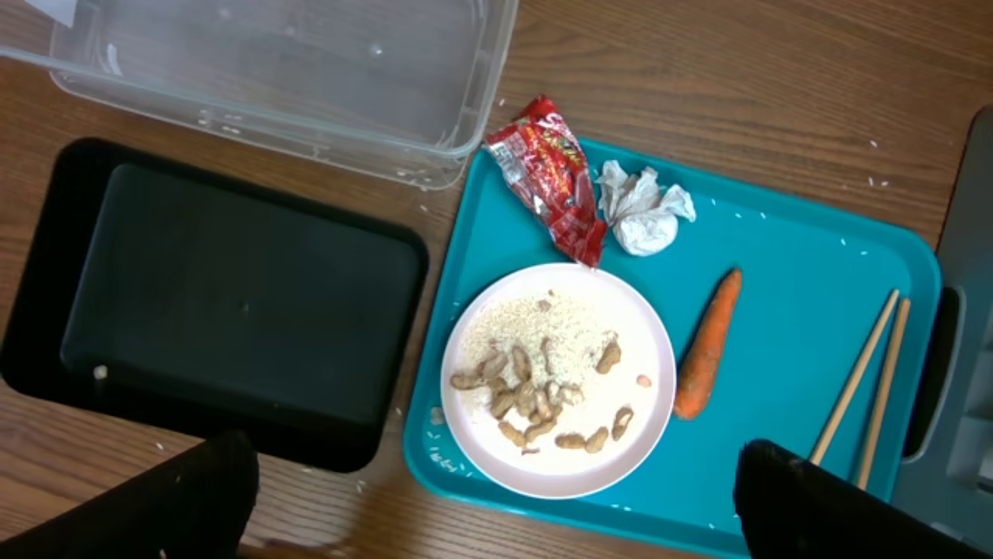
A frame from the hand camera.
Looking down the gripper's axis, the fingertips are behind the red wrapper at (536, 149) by 12.5in.
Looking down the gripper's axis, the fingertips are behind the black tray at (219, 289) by 11.0in.
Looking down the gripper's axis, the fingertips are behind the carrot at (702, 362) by 10.2in.
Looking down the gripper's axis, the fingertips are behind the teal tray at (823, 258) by 12.8in.
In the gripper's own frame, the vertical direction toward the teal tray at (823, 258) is down.
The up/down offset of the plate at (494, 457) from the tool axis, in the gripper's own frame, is 9.1in down.
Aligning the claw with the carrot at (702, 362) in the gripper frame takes 6.4in to the right and 6.4in down.
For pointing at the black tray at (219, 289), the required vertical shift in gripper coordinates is down.
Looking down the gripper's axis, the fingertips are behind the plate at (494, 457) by 9.0in.
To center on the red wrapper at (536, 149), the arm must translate right.
